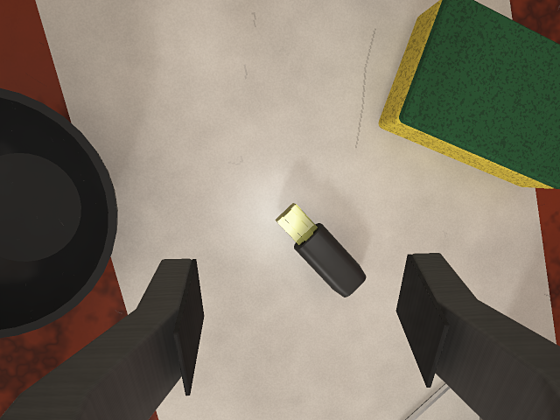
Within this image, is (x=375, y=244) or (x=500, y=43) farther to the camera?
(x=375, y=244)

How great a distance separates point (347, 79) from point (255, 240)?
0.281ft

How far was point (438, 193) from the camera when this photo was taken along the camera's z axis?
0.632 ft

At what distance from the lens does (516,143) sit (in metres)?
0.166

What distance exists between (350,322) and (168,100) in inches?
5.28

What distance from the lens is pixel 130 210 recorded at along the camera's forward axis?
0.170 m

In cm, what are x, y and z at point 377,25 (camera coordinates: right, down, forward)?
(4.5, -8.5, 17.9)

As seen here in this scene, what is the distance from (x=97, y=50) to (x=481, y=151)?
166 mm

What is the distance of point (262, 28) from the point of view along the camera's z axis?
0.562 feet

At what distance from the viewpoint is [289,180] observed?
7.09 inches

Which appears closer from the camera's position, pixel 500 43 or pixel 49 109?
pixel 49 109

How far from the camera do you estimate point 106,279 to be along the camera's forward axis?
17.2cm

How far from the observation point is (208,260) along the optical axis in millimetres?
178

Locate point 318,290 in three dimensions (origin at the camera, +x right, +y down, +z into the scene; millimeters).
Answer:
(19, 39, 188)

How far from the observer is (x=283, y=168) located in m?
0.179

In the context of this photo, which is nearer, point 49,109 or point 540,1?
point 49,109

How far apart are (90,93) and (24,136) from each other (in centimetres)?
3.1
